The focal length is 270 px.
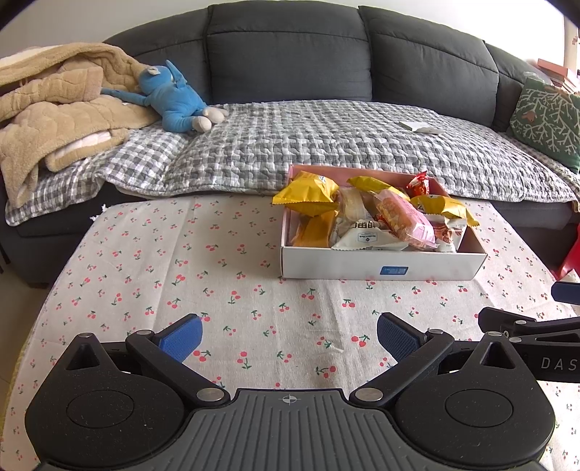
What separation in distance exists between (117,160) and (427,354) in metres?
0.579

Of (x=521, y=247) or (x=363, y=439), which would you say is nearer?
(x=363, y=439)

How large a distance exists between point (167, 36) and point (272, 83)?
475mm

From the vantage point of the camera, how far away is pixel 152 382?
6.0 cm

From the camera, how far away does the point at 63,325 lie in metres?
0.242

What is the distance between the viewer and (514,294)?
27.1 cm

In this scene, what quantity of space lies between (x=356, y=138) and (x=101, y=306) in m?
0.502

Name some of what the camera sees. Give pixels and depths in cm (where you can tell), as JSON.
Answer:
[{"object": "white packet", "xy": [366, 237], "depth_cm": 27.8}, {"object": "tan blanket", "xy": [54, 109]}, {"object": "checked quilt", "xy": [308, 145], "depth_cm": 46.7}, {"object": "blue plush toy", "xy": [174, 98], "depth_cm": 60.5}, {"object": "cherry-print tablecloth", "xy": [218, 275], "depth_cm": 31.6}, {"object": "dark grey sofa", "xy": [290, 54], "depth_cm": 72.4}]

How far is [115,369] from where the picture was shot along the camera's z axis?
0.063 meters

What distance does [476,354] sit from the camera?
69mm

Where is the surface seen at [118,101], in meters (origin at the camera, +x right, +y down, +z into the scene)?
(-0.527, -0.457, 0.610)

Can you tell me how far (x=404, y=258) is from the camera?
27.4 centimetres

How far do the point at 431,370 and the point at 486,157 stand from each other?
0.610 m

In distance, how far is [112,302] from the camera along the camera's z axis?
278 mm

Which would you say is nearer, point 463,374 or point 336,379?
point 463,374

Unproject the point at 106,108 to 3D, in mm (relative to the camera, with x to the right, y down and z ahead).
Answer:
(-511, -395, 543)

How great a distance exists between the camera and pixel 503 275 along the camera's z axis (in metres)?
0.299

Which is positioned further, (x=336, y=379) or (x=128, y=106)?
(x=128, y=106)
